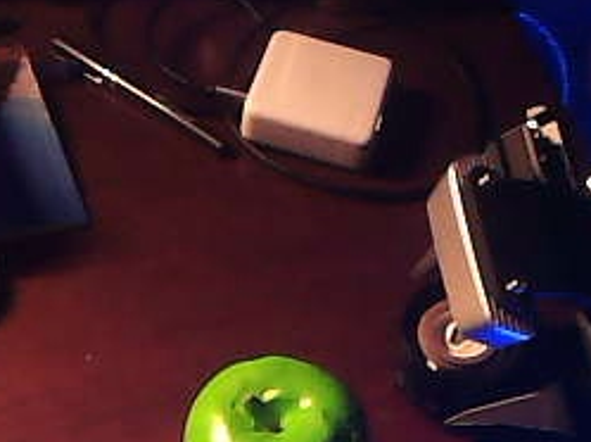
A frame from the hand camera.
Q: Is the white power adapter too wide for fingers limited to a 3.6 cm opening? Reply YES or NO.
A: YES
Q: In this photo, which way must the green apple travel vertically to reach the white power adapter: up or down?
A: up
